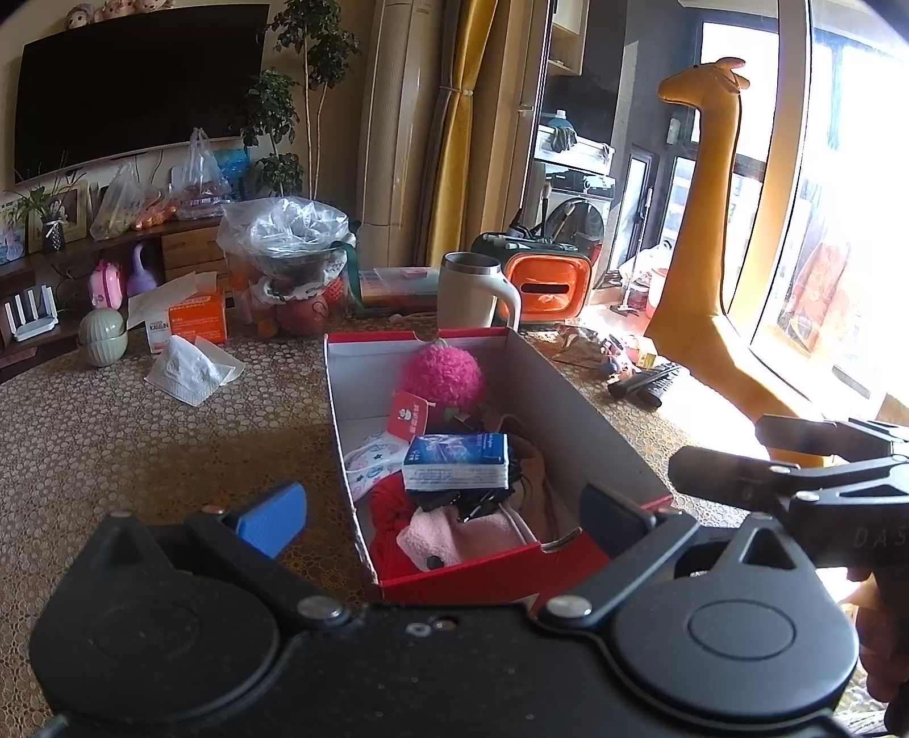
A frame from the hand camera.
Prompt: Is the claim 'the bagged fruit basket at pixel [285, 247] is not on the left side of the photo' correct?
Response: no

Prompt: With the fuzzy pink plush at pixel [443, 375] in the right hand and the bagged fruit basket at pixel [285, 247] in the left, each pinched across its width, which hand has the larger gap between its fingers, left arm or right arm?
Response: left arm

